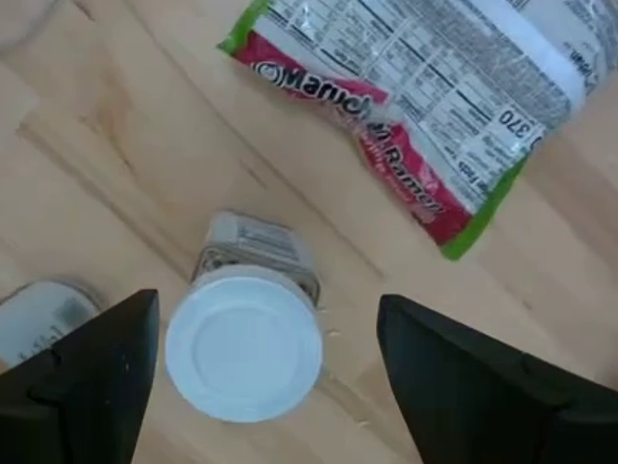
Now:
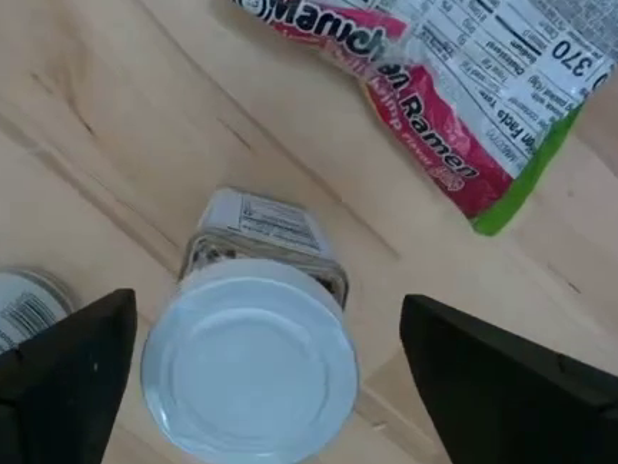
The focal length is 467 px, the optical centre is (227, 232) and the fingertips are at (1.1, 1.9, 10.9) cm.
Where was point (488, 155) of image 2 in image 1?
[452, 196]
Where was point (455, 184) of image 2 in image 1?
[428, 217]
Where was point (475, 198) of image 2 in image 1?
[443, 229]
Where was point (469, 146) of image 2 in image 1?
[437, 188]
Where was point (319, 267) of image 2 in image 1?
[299, 274]
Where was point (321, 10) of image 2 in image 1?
[322, 81]
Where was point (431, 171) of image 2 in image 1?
[408, 206]
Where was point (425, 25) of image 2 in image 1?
[403, 94]
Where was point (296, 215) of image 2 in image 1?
[282, 234]
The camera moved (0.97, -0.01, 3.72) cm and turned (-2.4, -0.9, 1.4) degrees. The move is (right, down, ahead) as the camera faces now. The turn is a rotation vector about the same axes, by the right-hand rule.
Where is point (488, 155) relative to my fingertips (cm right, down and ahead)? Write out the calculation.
Match in image 1: (452, 196)
Lens distortion: small
With the camera's turn undone = (452, 196) rotated by (2.4, 0.9, -1.4) degrees = (461, 170)
Parallax in x = 461 − 488 = -27 px
Pixels from centre = 461 − 227 = 234 px
Depth = (focal length × move right − pixels from centre × move ahead) ÷ parallax = (467 × 0.97 − 234 × 3.72) ÷ (-27) = (452.99 − 870.48) ÷ (-27) = -417.49 ÷ (-27) = 15.5 cm
Right of the camera = (x − centre x) × depth ÷ focal length = (488 − 227) × 15.5 ÷ 467 = 8.7 cm
Down from the camera = (y − centre y) × depth ÷ focal length = (155 − 232) × 15.5 ÷ 467 = -2.6 cm
From the fingertips = (right, down, depth) − fingertips = (8.7, -2.6, 15.5) − (1.1, 1.9, 10.9) = (7.6, -4.5, 4.6) cm
Between the fingers? no
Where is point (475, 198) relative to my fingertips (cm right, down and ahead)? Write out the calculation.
Match in image 1: (443, 229)
Lens distortion: small
With the camera's turn undone = (443, 229) rotated by (2.4, 0.9, -1.4) degrees = (452, 204)
Parallax in x = 452 − 475 = -23 px
Pixels from centre = 452 − 227 = 225 px
Depth = (focal length × move right − pixels from centre × move ahead) ÷ parallax = (467 × 0.97 − 225 × 3.72) ÷ (-23) = (452.99 − 837) ÷ (-23) = -384.01 ÷ (-23) = 16.7 cm
Right of the camera = (x − centre x) × depth ÷ focal length = (475 − 227) × 16.7 ÷ 467 = 8.9 cm
Down from the camera = (y − centre y) × depth ÷ focal length = (198 − 232) × 16.7 ÷ 467 = -1.2 cm
From the fingertips = (right, down, depth) − fingertips = (8.9, -1.2, 16.7) − (1.1, 1.9, 10.9) = (7.8, -3.1, 5.8) cm
Between the fingers? no
